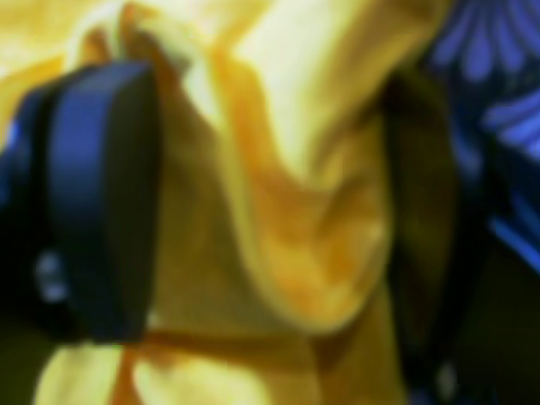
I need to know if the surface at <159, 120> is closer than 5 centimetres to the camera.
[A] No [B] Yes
[A]
